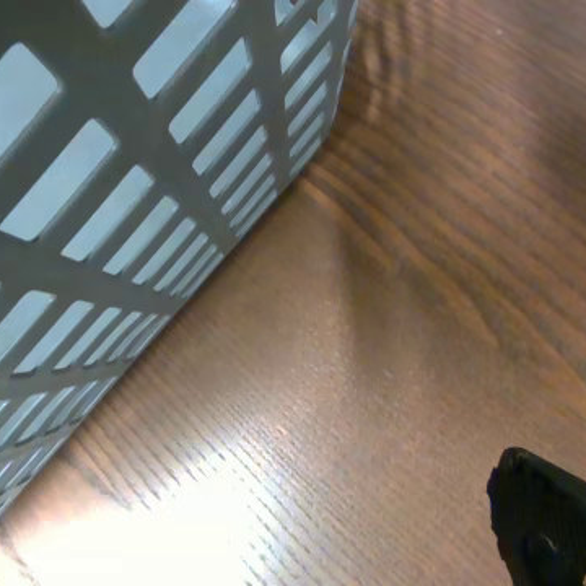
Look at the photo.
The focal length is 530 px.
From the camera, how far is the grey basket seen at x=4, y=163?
0.083 m.

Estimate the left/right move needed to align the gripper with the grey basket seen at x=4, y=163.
Left: 0.035 m.

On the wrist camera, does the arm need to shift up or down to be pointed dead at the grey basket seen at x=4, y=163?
Up.

